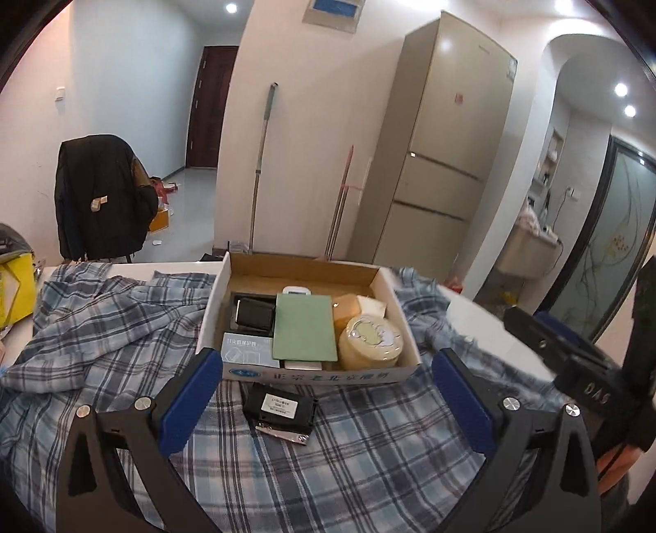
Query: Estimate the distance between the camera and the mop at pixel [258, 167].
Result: 1369 mm.
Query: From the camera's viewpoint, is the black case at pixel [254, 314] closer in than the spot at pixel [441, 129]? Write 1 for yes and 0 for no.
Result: 1
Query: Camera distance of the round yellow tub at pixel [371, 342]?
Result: About 264 mm from the camera.
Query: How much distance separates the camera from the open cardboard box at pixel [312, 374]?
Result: Around 238 mm.
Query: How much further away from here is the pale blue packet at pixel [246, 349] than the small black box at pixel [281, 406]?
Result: I'd say 39 mm.
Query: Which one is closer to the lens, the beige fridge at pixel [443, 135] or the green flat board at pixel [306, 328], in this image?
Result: Closer: the green flat board
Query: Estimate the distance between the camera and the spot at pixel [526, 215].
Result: The spot at pixel [526, 215] sits about 1361 mm away.
